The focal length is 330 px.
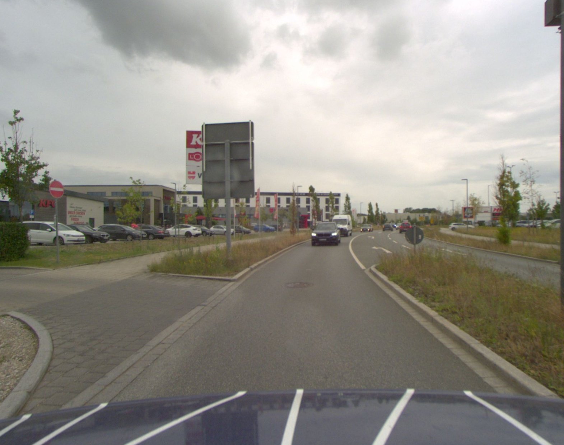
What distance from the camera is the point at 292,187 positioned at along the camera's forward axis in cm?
3010

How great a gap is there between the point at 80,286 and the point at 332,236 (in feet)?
54.3

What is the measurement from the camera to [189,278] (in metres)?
9.51

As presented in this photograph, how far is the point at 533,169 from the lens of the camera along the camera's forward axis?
87.3ft

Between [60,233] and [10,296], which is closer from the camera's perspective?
[10,296]

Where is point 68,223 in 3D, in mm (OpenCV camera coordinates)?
(-29848, 212, 48179)

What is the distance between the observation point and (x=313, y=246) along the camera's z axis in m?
23.1

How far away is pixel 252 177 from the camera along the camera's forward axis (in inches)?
593

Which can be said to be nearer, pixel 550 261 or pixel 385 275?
pixel 385 275

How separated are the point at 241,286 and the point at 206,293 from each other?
1151 mm

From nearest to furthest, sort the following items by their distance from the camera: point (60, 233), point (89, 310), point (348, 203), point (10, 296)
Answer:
point (89, 310) < point (10, 296) < point (60, 233) < point (348, 203)

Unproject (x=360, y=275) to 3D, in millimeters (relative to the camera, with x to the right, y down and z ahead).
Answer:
(2452, 1621, 9858)

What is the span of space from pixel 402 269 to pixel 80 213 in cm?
5332

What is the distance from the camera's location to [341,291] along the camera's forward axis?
25.3 feet

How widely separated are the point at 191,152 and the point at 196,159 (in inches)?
61.6

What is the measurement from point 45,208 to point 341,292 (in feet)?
158

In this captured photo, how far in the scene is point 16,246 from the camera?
1305cm

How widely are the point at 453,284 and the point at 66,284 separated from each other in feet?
31.6

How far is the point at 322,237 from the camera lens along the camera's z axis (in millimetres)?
22821

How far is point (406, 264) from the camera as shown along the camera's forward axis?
27.7ft

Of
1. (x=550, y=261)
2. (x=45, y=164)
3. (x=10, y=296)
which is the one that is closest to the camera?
(x=10, y=296)

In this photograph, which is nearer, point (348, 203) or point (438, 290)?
point (438, 290)

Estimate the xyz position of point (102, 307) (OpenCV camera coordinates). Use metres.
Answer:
(-3.52, 1.69, 6.69)
